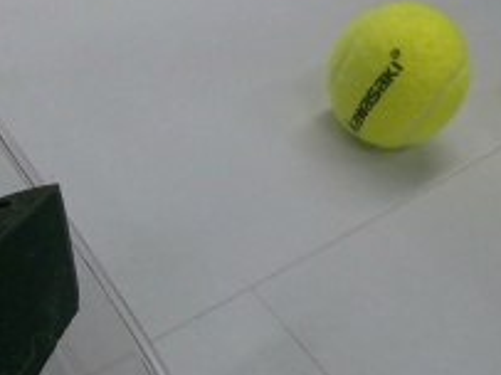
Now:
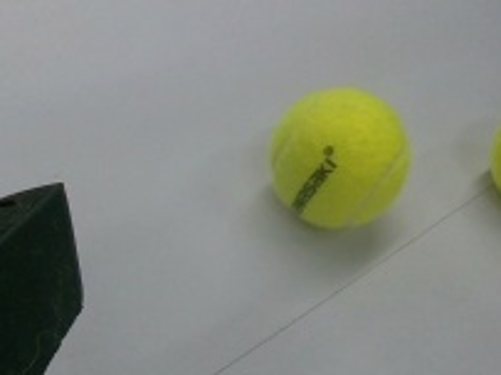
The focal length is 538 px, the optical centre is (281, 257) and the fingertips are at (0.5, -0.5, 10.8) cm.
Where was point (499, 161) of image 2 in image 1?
out of view
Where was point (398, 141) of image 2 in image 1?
[462, 52]
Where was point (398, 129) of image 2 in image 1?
[462, 41]
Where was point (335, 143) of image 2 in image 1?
[401, 46]
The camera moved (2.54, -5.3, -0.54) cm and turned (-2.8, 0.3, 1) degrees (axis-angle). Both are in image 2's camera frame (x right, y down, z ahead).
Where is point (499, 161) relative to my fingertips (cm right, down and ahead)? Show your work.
Same point in image 1: out of view, so can't triangulate
Depth by eye ≈ 28.6 cm
Right of the camera = (x - centre x) · depth / focal length = (499 - 281) · 28.6 / 538 = 11.6 cm
Down from the camera = (y - centre y) · depth / focal length = (161 - 257) · 28.6 / 538 = -5.1 cm
From the fingertips = (right, down, depth) - fingertips = (11.6, -5.1, 28.6) - (0.5, -0.5, 10.8) = (11.1, -4.6, 17.8) cm
Would the fingertips close on that exact spot? no
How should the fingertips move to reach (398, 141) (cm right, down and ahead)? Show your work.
Same point in image 1: (462, 52)
Lens distortion: small
Without the rotation = (462, 52) rotated by (2.8, -0.3, -1) degrees = (459, 18)
Shift in y = 18 - 141 = -123 px
Pixels from centre = 18 - 257 = -239 px
Depth = (focal length · move down - pixels from centre · move ahead) / shift = (538 · (-5.3) - (-239) · (-0.54)) / (-123) = (-2851.4 - 129.06) / (-123) = -2980.46 / (-123) = 24.2 cm
Right of the camera = (x - centre x) · depth / focal length = (398 - 281) · 24.2 / 538 = 5.3 cm
Down from the camera = (y - centre y) · depth / focal length = (141 - 257) · 24.2 / 538 = -5.2 cm
From the fingertips = (right, down, depth) - fingertips = (5.3, -5.2, 24.2) - (0.5, -0.5, 10.8) = (4.8, -4.7, 13.4) cm
Would the fingertips close on that exact spot? no
